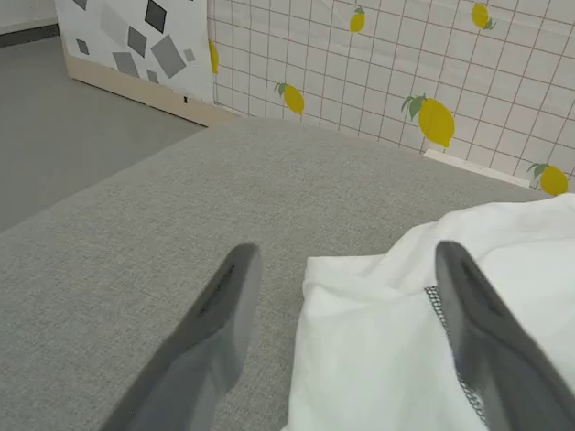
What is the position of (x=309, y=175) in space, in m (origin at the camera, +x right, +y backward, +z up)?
(0.019, -0.390, 0.036)

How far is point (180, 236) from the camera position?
1.031 ft

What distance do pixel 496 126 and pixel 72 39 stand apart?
1194mm

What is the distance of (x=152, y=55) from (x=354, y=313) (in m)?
1.17

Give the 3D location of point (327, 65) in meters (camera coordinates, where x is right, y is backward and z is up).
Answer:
(0.088, -0.989, 0.332)

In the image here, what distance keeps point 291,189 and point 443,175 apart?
14.3 cm

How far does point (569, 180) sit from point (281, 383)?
0.84m

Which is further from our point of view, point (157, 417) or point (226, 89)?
point (226, 89)

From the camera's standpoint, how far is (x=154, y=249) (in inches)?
11.87

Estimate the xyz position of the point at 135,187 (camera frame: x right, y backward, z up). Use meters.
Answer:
(-0.121, -0.372, 0.023)

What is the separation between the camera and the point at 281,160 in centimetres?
41.5

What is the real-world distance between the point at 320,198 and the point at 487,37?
634mm

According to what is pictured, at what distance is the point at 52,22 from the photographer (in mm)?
1758

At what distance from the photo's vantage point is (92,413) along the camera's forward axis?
0.667 feet

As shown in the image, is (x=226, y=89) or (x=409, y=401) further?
(x=226, y=89)

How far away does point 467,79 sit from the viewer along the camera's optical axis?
2.776 feet

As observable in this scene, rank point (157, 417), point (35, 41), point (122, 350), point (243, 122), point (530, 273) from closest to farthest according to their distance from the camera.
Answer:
point (157, 417), point (122, 350), point (530, 273), point (243, 122), point (35, 41)

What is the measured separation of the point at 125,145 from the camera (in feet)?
3.88

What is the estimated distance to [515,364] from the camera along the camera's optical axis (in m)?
0.08

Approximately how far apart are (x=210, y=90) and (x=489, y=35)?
69.2cm

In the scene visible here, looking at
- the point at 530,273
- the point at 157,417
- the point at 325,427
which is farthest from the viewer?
the point at 530,273

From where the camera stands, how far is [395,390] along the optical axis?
202mm

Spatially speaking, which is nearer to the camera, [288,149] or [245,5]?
[288,149]
